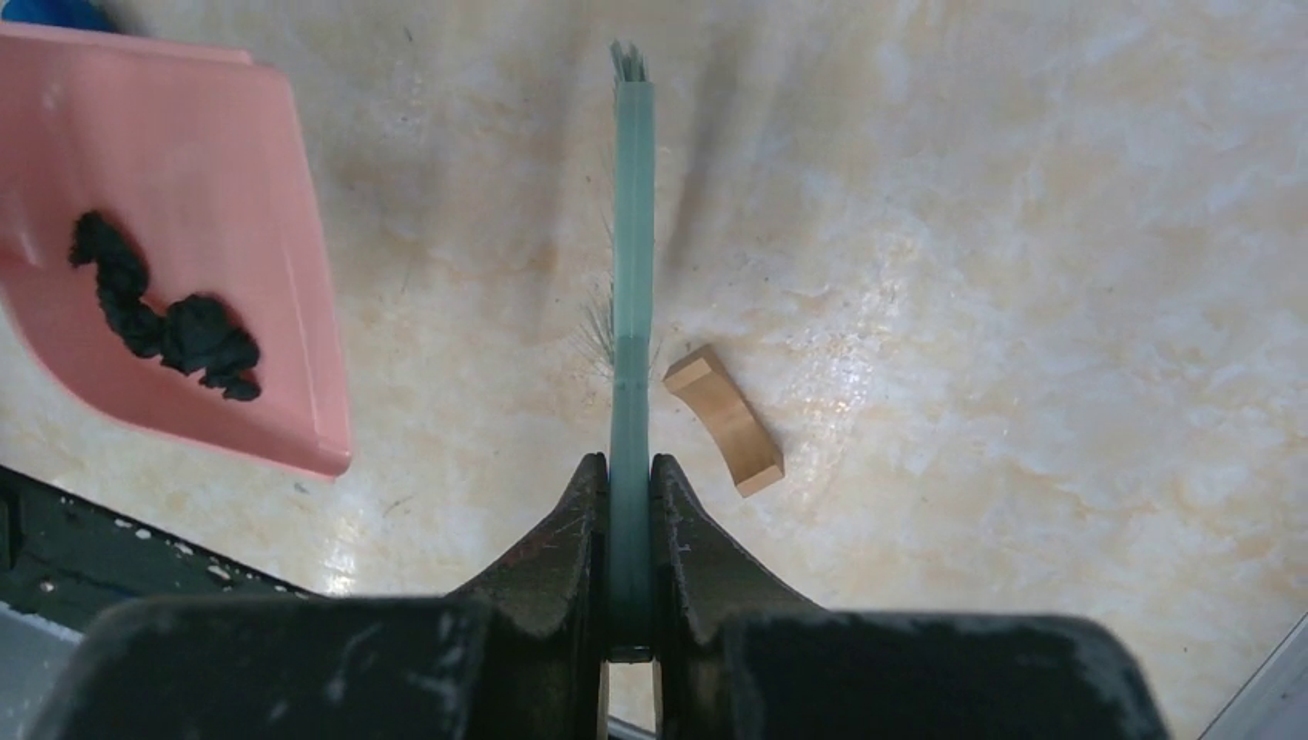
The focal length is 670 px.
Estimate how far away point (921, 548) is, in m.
0.36
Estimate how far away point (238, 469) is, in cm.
43.2
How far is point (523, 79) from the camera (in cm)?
32.4
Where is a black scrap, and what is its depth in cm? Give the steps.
Pixel: (193, 335)
Edge pixels: (71, 250), (259, 388)
Size in the image = √((259 − 71)² + (388 − 250)²) = 233 px
Real size ≈ 8.3 cm
Depth = focal length × real size / size in the image = 670 × 8.3 / 233 = 23.9 cm
